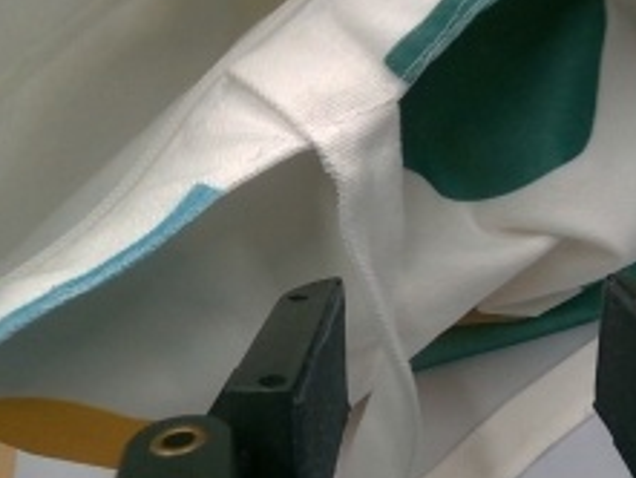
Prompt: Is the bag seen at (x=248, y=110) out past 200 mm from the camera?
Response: No

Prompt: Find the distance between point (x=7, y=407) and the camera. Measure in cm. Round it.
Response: Approx. 17 cm

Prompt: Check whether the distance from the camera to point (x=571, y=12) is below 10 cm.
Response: No

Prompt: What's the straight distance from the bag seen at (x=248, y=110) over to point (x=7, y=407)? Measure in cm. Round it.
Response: Approx. 11 cm

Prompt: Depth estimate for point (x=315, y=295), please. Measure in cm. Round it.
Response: Approx. 11 cm

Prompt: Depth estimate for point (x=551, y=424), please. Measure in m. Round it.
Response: Approx. 0.22 m

